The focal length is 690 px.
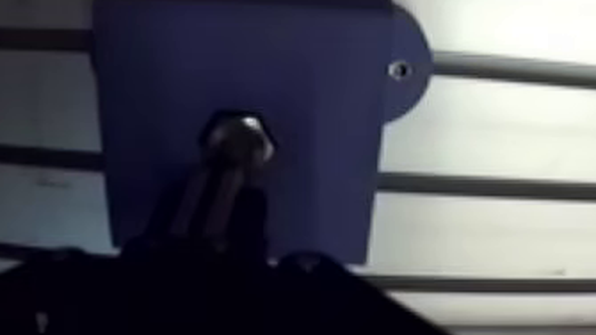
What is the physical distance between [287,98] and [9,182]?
0.513 feet

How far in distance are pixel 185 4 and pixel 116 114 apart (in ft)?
0.116

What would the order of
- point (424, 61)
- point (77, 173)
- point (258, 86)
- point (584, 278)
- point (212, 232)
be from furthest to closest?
1. point (584, 278)
2. point (77, 173)
3. point (424, 61)
4. point (258, 86)
5. point (212, 232)

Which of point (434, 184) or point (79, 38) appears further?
point (434, 184)

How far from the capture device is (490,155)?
254mm

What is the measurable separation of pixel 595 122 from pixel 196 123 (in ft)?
0.518

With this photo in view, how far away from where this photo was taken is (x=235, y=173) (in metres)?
0.170

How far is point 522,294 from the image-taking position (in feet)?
0.952

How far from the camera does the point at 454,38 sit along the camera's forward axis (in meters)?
0.232

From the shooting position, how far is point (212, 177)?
0.165m

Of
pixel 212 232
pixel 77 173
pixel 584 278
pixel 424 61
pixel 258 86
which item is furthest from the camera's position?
pixel 584 278

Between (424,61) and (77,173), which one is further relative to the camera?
(77,173)

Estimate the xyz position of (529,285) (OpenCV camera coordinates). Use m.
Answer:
(0.103, 0.054, 0.290)

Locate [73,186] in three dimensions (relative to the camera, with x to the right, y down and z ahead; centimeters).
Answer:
(-9.1, 0.8, 26.8)

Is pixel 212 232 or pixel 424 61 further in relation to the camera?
pixel 424 61

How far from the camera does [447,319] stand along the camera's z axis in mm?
298

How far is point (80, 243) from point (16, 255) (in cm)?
3.5

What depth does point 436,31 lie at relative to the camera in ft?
0.758

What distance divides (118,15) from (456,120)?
137 millimetres

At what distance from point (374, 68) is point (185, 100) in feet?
0.157

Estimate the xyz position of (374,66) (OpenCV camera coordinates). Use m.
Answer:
(0.019, -0.024, 0.164)

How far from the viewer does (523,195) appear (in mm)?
267

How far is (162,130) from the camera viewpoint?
17.5cm
